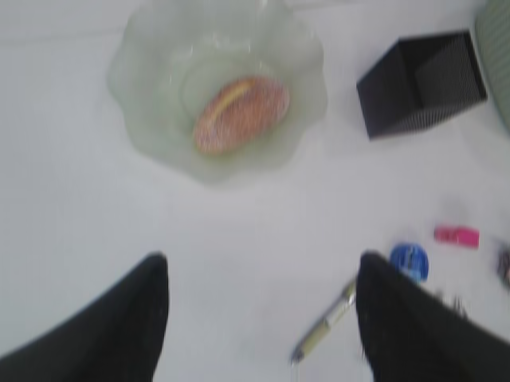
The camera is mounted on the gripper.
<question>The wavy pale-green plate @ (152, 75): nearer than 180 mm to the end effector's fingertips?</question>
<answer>no</answer>
